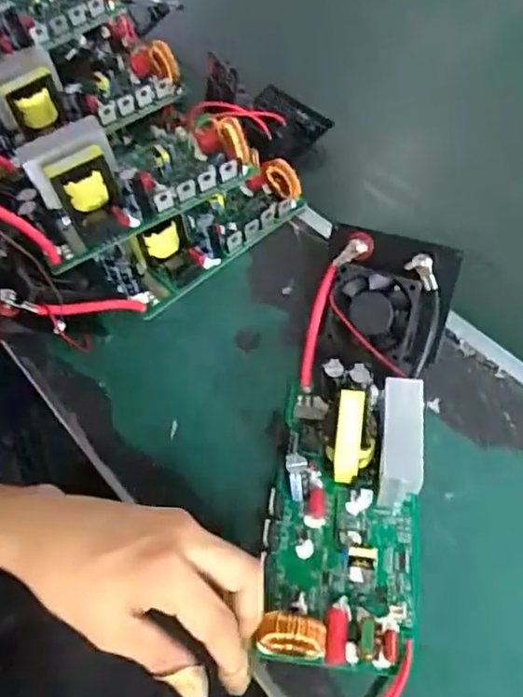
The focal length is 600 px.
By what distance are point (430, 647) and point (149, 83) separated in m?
0.534

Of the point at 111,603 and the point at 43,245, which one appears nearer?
the point at 111,603

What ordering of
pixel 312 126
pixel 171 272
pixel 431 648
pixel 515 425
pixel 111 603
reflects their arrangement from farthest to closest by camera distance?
pixel 312 126
pixel 171 272
pixel 515 425
pixel 431 648
pixel 111 603

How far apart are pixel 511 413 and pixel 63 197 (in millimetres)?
383

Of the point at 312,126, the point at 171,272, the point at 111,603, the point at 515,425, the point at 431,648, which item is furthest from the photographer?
the point at 312,126

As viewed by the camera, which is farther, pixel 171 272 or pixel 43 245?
pixel 171 272

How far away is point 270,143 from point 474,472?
1.292 ft

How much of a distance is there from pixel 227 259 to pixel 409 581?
0.307m

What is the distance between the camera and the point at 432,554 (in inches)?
14.93

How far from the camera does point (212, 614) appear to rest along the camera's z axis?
0.304m

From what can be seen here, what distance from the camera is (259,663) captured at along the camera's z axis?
0.361 metres

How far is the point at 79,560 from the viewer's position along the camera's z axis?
11.76 inches

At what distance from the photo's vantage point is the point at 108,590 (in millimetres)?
301

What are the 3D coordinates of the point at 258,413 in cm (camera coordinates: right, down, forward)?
(-0.2, 5.1, 47.2)

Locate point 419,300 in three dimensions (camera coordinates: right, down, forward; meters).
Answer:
(0.109, -0.033, 0.413)

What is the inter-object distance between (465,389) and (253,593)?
0.223 metres

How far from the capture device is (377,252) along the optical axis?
43.9 centimetres

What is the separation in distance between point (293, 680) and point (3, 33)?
610 mm

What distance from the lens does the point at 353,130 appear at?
1.406 meters

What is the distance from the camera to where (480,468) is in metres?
0.409

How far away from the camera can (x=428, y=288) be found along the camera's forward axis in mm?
422

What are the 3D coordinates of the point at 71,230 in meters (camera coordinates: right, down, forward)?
(-0.160, -0.100, 0.506)

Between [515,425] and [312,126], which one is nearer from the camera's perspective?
[515,425]
